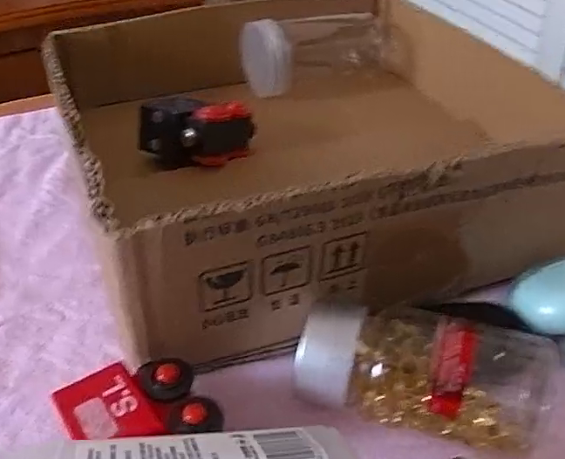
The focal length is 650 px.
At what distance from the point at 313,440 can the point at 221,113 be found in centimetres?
23.7

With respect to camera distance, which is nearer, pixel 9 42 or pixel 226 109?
pixel 226 109

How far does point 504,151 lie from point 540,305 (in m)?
0.070

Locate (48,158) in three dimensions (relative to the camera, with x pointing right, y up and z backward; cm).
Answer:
(-14.3, 4.7, -38.3)

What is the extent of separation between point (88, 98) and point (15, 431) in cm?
25.4

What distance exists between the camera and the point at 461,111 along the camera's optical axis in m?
0.412

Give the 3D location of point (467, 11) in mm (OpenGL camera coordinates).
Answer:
(276, 324, -892)

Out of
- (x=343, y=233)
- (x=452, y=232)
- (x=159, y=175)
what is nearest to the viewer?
(x=343, y=233)

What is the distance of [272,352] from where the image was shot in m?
0.261

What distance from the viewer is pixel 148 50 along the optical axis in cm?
41.6

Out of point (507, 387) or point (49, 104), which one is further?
point (49, 104)

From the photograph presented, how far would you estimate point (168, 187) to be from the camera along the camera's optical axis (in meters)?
0.332

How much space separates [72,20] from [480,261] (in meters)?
0.767

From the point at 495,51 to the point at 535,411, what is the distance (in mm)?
234

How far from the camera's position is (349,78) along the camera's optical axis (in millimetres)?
467

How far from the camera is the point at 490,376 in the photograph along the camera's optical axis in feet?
0.681

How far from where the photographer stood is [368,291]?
0.869 feet

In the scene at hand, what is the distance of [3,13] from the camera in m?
0.835

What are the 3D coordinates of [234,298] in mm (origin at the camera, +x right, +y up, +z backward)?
(-18, -25, -235)

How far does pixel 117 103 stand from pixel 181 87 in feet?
0.151

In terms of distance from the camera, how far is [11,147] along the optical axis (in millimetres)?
394

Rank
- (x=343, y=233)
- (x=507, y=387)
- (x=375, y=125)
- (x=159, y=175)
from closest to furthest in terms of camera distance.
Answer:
(x=507, y=387) < (x=343, y=233) < (x=159, y=175) < (x=375, y=125)

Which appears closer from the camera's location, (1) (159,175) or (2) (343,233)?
(2) (343,233)
